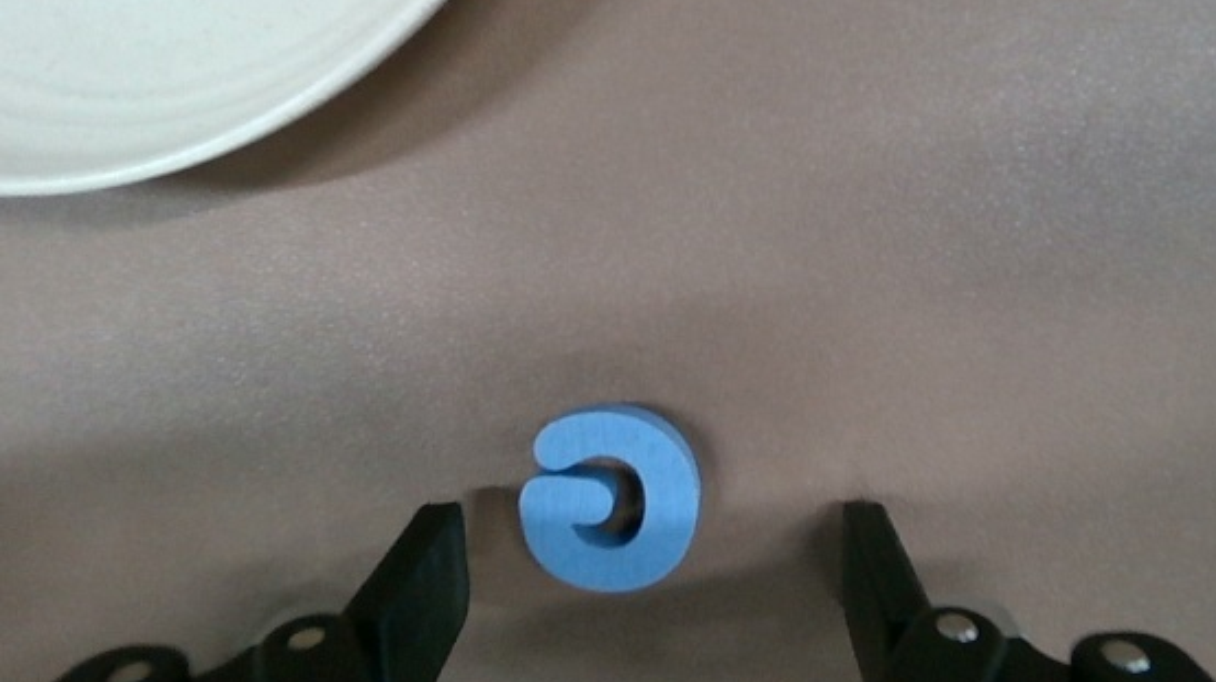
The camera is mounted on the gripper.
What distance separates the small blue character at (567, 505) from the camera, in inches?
5.8 in.
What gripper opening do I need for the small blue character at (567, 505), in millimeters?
30 mm.
